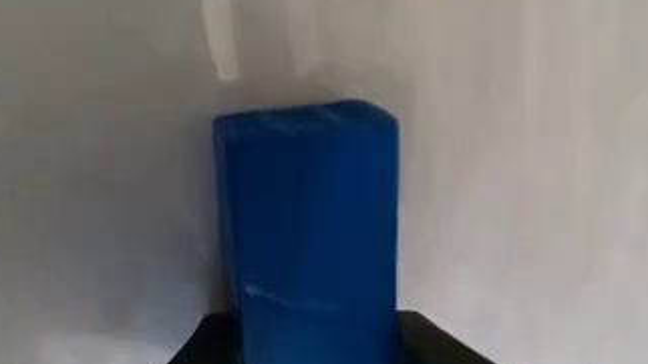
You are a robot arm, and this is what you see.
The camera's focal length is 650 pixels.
The depth of the dark blue block at 304,342 is 0.10 meters.
Seen from the camera, of the spot at pixel 475,328 and the spot at pixel 33,202 the further one is the spot at pixel 475,328.
Between the spot at pixel 546,105 and the spot at pixel 131,3, the greater distance from the camera belongs to the spot at pixel 546,105.
The camera sees the spot at pixel 359,71 at a depth of 0.11 meters.
The camera's distance to the spot at pixel 425,262 comes out to 0.12 meters.
